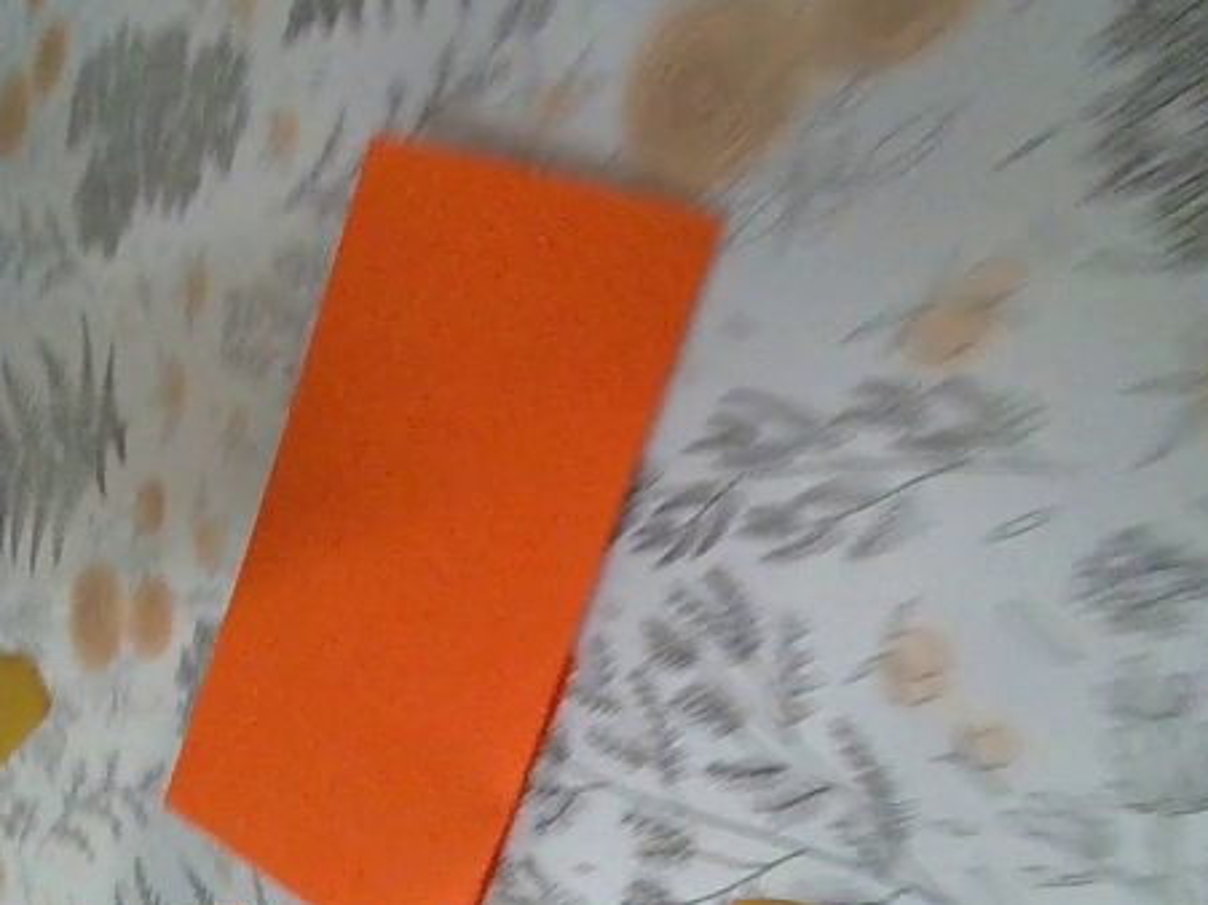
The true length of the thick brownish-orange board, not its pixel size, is 19.3 cm.
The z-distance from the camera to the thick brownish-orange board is 24.5 cm.
